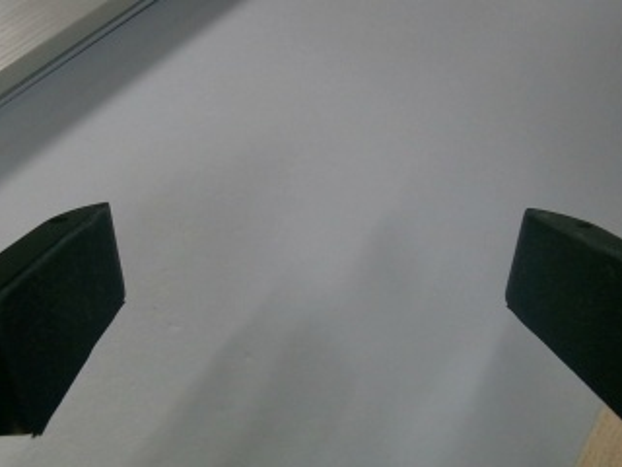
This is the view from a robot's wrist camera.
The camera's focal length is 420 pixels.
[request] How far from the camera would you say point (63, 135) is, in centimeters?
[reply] 18.4 centimeters
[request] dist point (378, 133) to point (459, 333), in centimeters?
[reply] 9.1 centimeters
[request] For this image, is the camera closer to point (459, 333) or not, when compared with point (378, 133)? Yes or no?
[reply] yes
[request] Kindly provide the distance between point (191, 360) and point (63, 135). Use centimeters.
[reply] 12.3 centimeters
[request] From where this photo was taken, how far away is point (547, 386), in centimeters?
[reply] 13.5 centimeters
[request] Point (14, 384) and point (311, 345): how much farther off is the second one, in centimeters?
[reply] 7.9 centimeters
